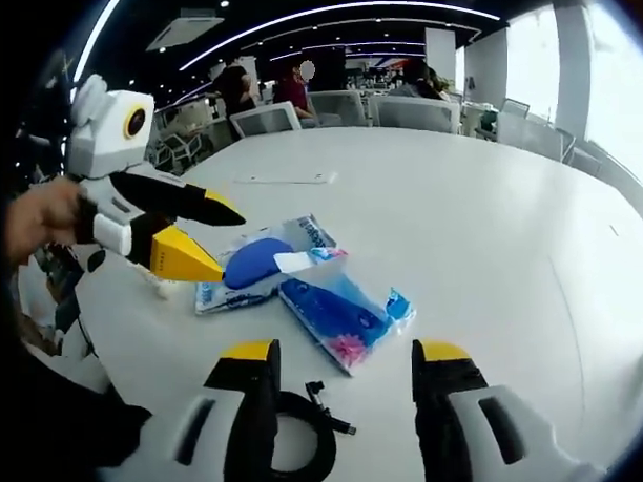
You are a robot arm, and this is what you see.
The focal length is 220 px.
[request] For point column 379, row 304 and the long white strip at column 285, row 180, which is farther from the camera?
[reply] The long white strip at column 285, row 180.
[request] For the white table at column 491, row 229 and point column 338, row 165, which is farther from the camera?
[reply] Point column 338, row 165.
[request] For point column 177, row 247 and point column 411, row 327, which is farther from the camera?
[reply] Point column 411, row 327.
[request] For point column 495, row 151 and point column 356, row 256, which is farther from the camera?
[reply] Point column 495, row 151.
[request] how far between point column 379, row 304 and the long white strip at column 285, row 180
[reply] Approx. 43.5 centimetres.
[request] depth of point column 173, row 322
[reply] Approx. 26.9 centimetres.
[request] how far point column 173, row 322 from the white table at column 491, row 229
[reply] Approx. 56.2 centimetres.
